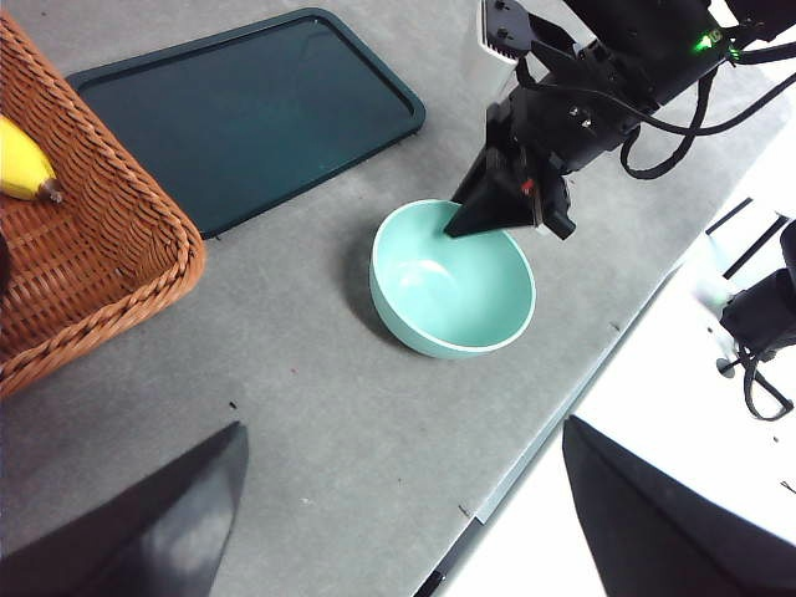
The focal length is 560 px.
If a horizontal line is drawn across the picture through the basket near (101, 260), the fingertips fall below it.
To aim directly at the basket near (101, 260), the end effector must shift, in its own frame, down.
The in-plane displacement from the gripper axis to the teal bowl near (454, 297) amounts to 3.6 centimetres to the right and 8.2 centimetres down.
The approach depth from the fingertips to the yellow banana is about 22.3 centimetres.
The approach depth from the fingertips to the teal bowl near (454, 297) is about 30.8 centimetres.
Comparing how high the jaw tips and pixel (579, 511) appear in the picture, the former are higher.
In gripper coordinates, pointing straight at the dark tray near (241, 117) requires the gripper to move up.
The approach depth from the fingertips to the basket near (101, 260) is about 23.2 centimetres.
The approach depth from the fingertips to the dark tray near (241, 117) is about 37.2 centimetres.
